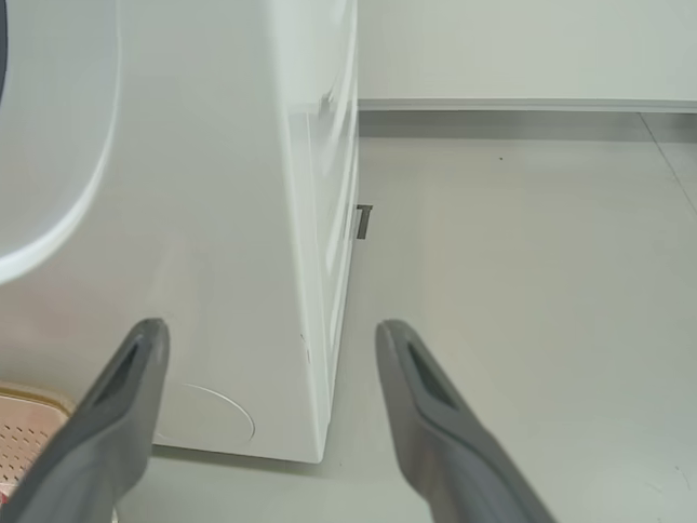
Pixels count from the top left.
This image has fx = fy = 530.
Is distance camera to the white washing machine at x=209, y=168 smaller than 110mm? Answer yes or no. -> no
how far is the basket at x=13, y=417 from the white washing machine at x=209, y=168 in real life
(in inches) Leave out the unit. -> 11.1
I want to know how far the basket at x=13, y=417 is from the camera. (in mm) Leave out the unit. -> 371
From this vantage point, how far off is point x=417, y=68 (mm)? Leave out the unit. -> 800
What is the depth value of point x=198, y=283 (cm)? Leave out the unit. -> 30.2
